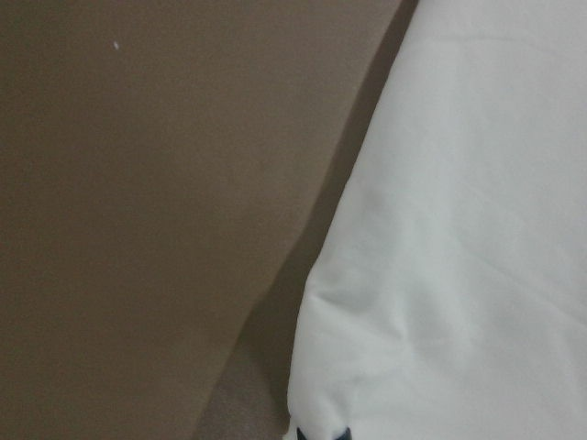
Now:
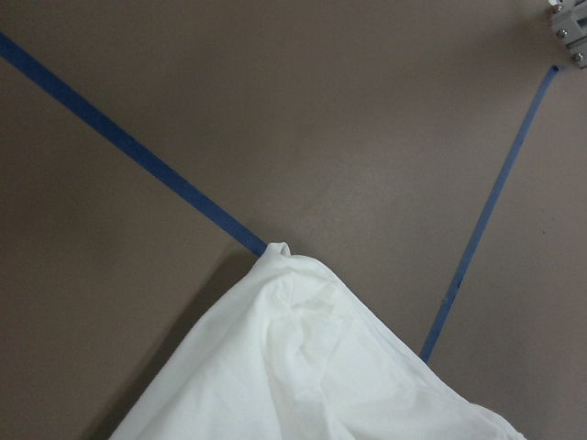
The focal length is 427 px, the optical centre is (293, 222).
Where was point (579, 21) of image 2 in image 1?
out of view
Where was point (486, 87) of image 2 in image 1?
out of view
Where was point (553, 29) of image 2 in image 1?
out of view
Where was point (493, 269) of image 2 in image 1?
out of view
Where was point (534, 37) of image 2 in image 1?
out of view
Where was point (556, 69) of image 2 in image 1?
out of view
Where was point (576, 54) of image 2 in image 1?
out of view
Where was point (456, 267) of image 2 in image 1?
out of view
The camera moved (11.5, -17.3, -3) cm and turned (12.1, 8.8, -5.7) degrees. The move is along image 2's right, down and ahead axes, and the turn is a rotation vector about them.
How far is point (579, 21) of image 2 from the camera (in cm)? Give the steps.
Match in image 1: out of view, so can't triangulate
Depth ≈ 42.1 cm
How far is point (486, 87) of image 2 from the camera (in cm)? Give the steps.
Match in image 1: out of view, so can't triangulate
Depth ≈ 38.7 cm
